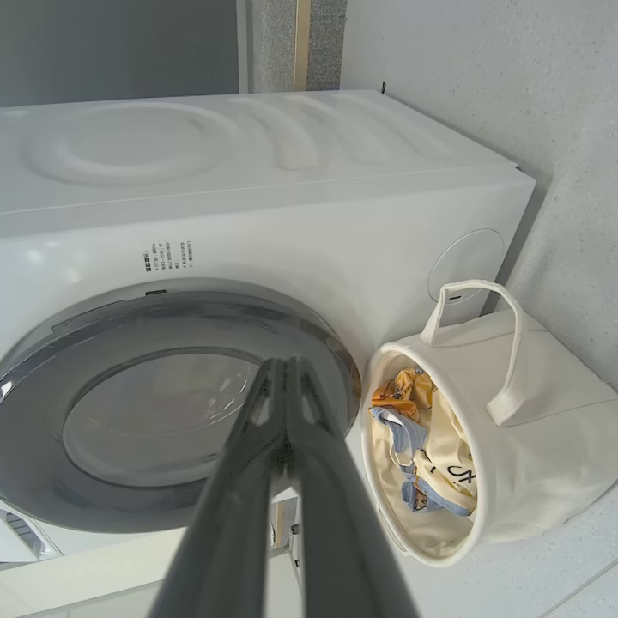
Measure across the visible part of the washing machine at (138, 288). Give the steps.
Actual size ~ 65.3 cm
Edges: (125, 101), (157, 531)
Size in pixels = sqrt((157 - 125)**2 + (531 - 101)**2) = 431 px
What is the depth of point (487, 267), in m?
0.542
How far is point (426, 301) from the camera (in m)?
0.554
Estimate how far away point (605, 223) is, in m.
0.461
